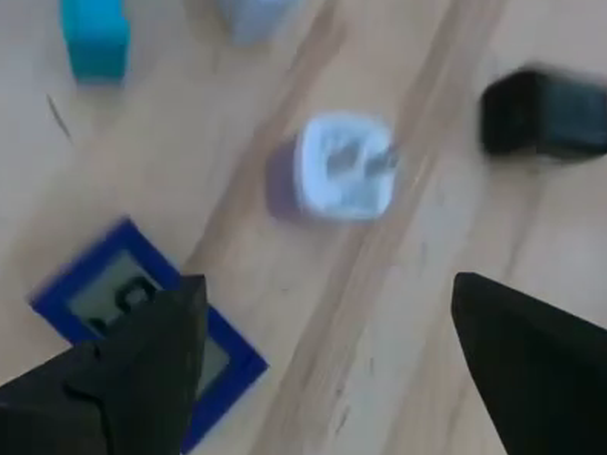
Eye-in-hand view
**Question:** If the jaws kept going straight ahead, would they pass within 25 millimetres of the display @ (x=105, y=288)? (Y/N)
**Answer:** N

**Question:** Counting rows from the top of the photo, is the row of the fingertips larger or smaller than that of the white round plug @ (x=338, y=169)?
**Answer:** larger

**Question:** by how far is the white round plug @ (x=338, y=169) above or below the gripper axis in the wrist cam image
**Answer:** up by 16 millimetres

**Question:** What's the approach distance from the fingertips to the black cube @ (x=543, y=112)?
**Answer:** 80 millimetres

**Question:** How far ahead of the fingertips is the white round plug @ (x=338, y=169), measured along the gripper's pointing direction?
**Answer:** 40 millimetres

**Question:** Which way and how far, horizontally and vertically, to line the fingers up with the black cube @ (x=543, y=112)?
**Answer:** right by 82 millimetres; up by 26 millimetres

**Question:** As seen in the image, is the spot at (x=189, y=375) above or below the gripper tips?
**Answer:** below

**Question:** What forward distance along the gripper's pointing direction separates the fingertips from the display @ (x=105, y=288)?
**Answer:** 25 millimetres

